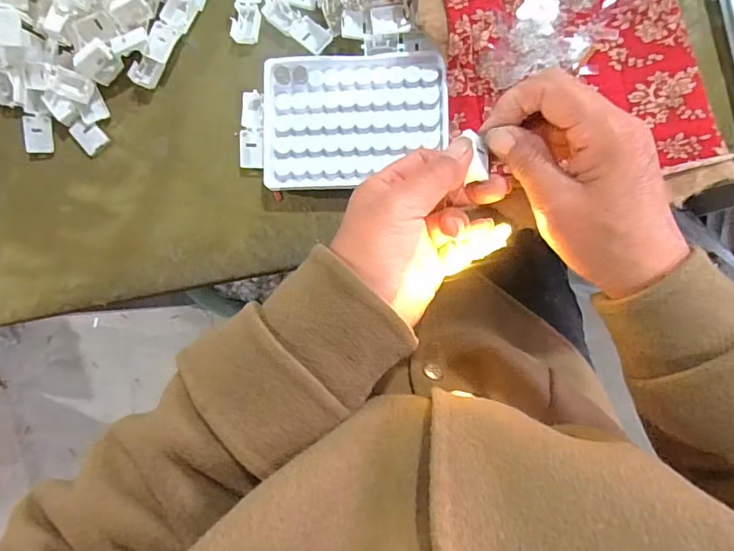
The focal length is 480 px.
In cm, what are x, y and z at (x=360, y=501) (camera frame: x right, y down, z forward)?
(-0.3, 9.9, 21.1)

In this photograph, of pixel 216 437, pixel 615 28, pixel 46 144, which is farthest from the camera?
pixel 46 144

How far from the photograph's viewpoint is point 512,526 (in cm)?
18.7

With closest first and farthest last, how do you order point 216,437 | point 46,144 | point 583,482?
point 583,482 < point 216,437 < point 46,144

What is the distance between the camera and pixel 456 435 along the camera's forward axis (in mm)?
220

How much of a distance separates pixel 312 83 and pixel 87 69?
16.6 centimetres

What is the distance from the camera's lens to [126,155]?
37.0 cm

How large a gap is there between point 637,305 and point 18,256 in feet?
1.386

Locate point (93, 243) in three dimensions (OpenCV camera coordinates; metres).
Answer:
(-0.207, -0.024, 0.366)

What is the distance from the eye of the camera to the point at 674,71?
12.55 inches

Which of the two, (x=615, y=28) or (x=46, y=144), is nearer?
(x=615, y=28)

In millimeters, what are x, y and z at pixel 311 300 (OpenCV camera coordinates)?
(-28, 12, 239)

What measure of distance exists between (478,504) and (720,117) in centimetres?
31.6

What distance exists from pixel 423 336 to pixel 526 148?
177mm

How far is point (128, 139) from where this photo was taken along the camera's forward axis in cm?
36.9

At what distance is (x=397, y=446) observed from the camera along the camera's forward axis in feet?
0.769

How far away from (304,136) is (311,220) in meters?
0.059

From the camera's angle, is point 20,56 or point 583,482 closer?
point 583,482

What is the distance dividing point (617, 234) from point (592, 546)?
136 mm

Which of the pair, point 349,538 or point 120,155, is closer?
point 349,538

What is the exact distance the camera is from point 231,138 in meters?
0.364

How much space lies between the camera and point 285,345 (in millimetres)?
235

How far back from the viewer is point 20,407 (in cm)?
107.3
